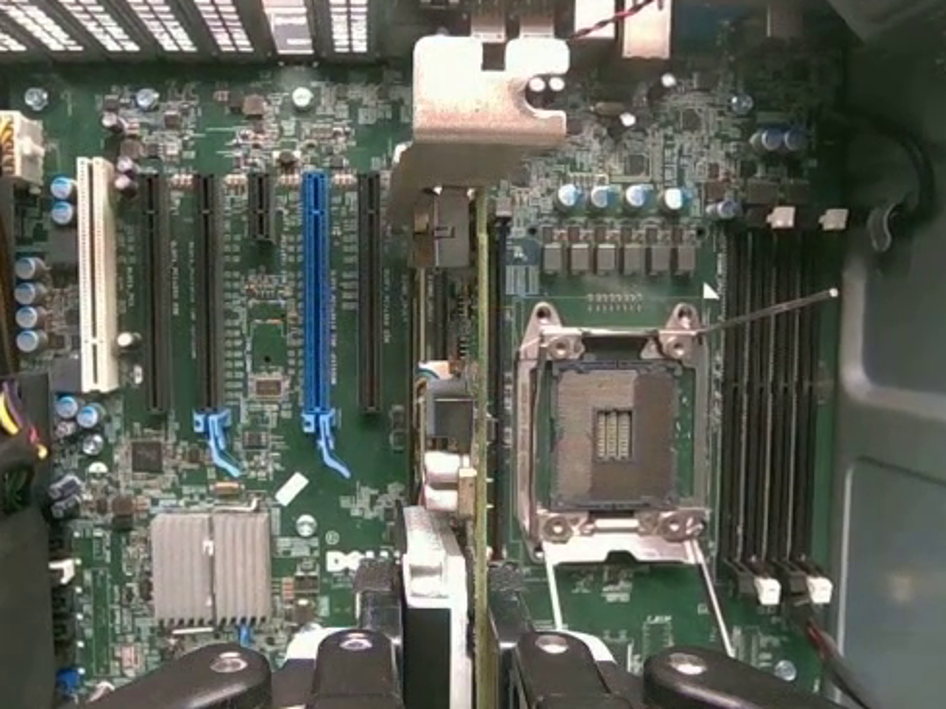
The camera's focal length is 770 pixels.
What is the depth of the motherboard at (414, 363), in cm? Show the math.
Real size ~ 30.8 cm
Opposite edges: (44, 370), (831, 356)
Size in pixels = sqrt((831 - 44)**2 + (370 - 356)**2) = 787 px
Depth = focal length * real size / size in pixels = 770 * 30.8 / 787 = 30.1 cm
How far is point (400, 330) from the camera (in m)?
0.295
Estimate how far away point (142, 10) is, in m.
0.236
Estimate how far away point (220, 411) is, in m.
0.292
